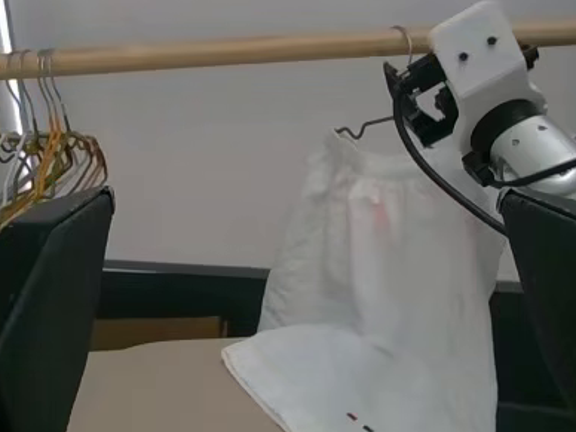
Is pixel column 40, row 177 less than 100 cm away from where the picture was taken? True or false? true
what depth is pixel column 404, row 272 at
Measure in centimetres. Number only. 56.8
Pixel column 254, row 351 — depth, in centimetres? Number only. 63.6
Is pixel column 21, row 94 less than 46 cm from the camera? True or false? false
What depth does the camera see pixel column 242, row 365 at, in centimetres? Number only. 62.3
Compare the depth of pixel column 14, row 184 and pixel column 566, row 158. Which is farther? pixel column 14, row 184
Estimate the distance that separates pixel column 40, row 177 and pixel column 566, row 158. Measure in centimetres. Number only. 48.3
